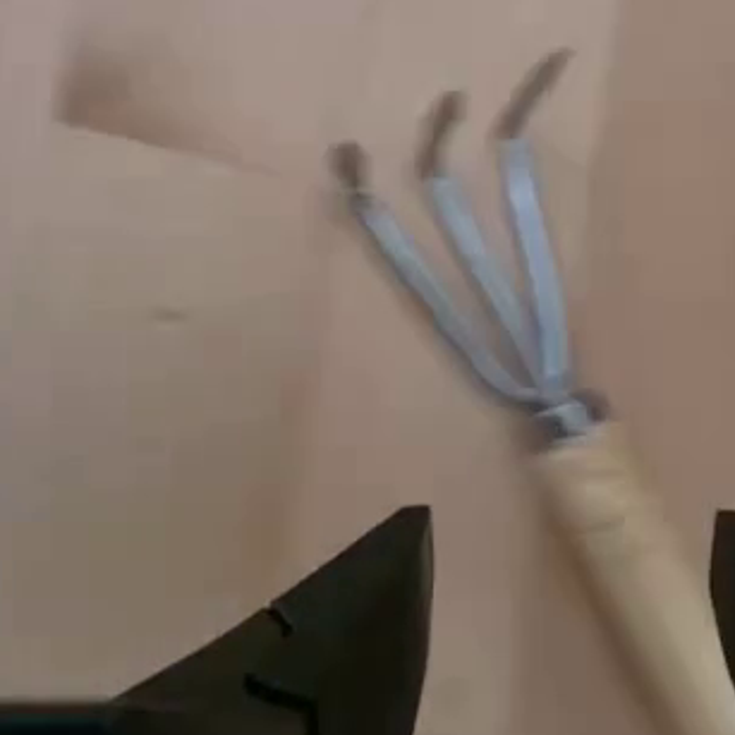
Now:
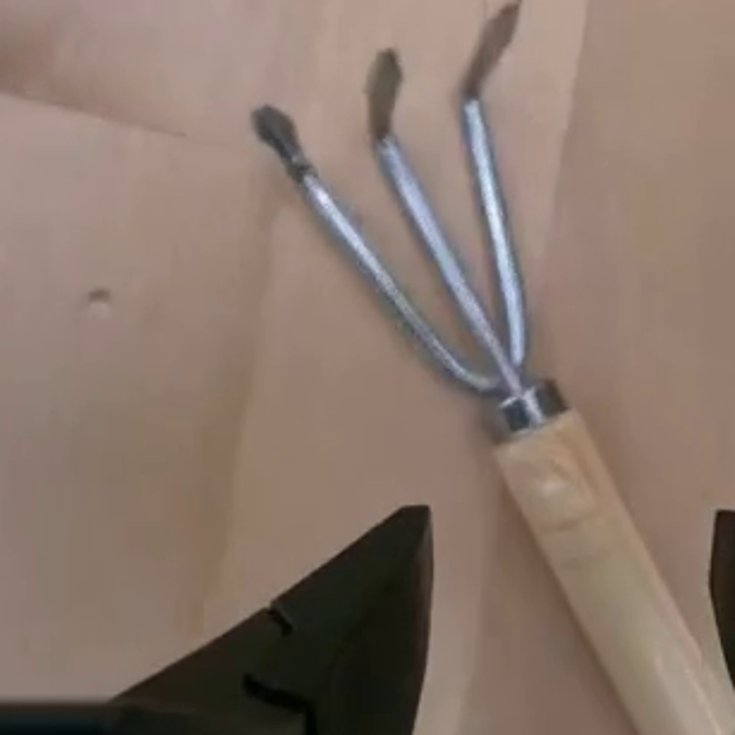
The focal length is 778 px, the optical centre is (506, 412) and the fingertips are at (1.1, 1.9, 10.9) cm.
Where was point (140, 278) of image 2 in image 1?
[207, 298]
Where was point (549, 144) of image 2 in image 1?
[581, 177]
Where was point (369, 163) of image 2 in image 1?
[418, 191]
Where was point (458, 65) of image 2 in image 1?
[499, 103]
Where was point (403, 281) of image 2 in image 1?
[450, 301]
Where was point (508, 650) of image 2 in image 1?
[546, 644]
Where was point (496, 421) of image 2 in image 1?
[535, 430]
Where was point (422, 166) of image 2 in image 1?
[474, 195]
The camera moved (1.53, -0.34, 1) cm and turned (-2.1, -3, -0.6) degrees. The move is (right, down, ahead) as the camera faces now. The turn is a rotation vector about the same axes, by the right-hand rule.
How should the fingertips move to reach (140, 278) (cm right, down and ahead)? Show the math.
Same point in image 1: (207, 298)
Lens distortion: small
Corrected for the turn = (207, 298) rotated by (2.1, 3, 0.6) degrees = (253, 268)
Parallax in x = 253 − 140 = 113 px
Pixels from centre = 253 − 506 = -253 px
Depth = (focal length × move right − pixels from centre × move ahead) / parallax = (778 × 1.53 − (-253) × 1) / 113 = (1190.34 − (-253)) / 113 = 1443.34 / 113 = 12.8 cm
Right of the camera = (x − centre x) × depth / focal length = (140 − 506) × 12.8 / 778 = -6.0 cm
Down from the camera = (y − centre y) × depth / focal length = (278 − 412) × 12.8 / 778 = -2.2 cm
Offset = (right, down, depth) − fingertips = (-6.0, -2.2, 12.8) − (1.1, 1.9, 10.9) = (-7.1, -4.1, 1.9) cm
Between the fingers? no
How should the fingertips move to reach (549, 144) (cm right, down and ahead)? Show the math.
Same point in image 1: (581, 177)
Lens distortion: small
Corrected for the turn = (581, 177) rotated by (2.1, 3, 0.6) degrees = (626, 145)
Parallax in x = 626 − 549 = 77 px
Pixels from centre = 626 − 506 = 120 px
Depth = (focal length × move right − pixels from centre × move ahead) / parallax = (778 × 1.53 − 120 × 1) / 77 = (1190.34 − 120) / 77 = 1070.34 / 77 = 13.9 cm
Right of the camera = (x − centre x) × depth / focal length = (549 − 506) × 13.9 / 778 = 0.8 cm
Down from the camera = (y − centre y) × depth / focal length = (144 − 412) × 13.9 / 778 = -4.8 cm
Offset = (right, down, depth) − fingertips = (0.8, -4.8, 13.9) − (1.1, 1.9, 10.9) = (-0.3, -6.7, 3.0) cm
Between the fingers? no
